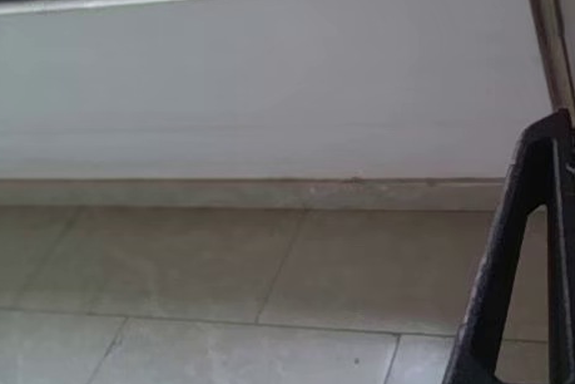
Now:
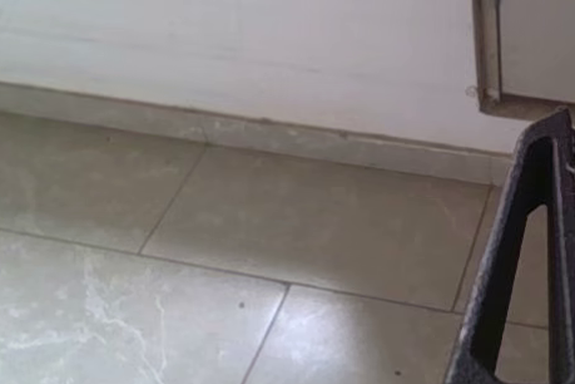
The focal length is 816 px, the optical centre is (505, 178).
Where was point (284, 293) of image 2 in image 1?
[396, 343]
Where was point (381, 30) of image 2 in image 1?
[453, 77]
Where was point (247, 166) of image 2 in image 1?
[345, 225]
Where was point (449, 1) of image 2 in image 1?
[513, 39]
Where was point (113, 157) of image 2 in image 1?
[221, 234]
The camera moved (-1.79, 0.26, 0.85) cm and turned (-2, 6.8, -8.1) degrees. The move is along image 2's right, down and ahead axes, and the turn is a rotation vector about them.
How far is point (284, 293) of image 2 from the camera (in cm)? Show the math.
In image 1: (396, 343)
Lens distortion: small
Without the rotation = (396, 343) rotated by (2, -6.8, 8.1) degrees = (276, 293)
Shift in x = 276 − 284 = -8 px, too small to triangulate
Depth ≈ 139.3 cm
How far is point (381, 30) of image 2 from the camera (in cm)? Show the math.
In image 1: (453, 77)
Lens distortion: small
Without the rotation = (453, 77) rotated by (2, -6.8, 8.1) degrees = (372, 33)
Shift in x = 372 − 381 = -9 px, too small to triangulate
Depth ≈ 135.3 cm
